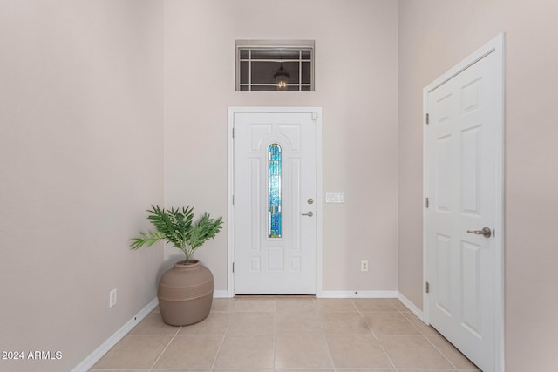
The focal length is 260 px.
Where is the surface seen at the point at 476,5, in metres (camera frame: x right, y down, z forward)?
(1.30, -1.19, 1.73)

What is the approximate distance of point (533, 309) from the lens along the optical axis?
1336mm

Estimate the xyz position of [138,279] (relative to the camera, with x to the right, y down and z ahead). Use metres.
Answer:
(-1.29, 0.85, 2.40)

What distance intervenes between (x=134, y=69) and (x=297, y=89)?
165 cm

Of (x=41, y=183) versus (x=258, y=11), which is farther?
(x=258, y=11)

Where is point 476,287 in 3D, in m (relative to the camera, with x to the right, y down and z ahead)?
(1.32, 0.68, 1.75)

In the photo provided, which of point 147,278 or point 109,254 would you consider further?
point 147,278

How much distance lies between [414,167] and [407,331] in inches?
58.0

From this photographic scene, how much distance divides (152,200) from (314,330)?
6.40 feet

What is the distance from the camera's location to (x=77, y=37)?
1717 mm

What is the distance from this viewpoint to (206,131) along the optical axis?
2.91 m

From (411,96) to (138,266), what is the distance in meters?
3.08

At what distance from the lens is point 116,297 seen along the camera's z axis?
209 centimetres

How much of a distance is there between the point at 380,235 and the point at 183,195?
223 cm

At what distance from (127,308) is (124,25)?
2.41 meters

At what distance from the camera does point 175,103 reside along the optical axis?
290 cm

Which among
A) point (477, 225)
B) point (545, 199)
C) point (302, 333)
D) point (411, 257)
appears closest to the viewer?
point (545, 199)

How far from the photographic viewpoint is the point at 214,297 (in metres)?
2.90

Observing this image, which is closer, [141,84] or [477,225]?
[477,225]

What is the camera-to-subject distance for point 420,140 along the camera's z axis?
96.7 inches

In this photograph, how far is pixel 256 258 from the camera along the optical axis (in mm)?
2922

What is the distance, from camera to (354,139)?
2.92 metres

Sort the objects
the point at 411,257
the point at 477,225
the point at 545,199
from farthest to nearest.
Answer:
the point at 411,257 > the point at 477,225 > the point at 545,199
